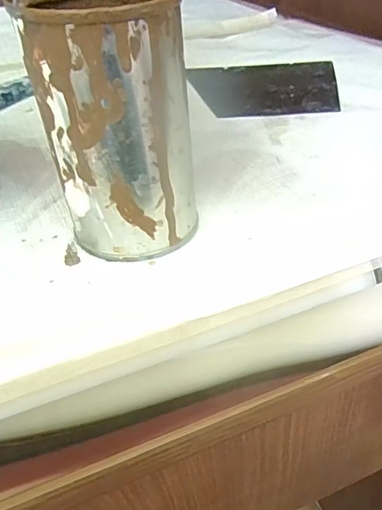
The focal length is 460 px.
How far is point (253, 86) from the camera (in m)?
0.319
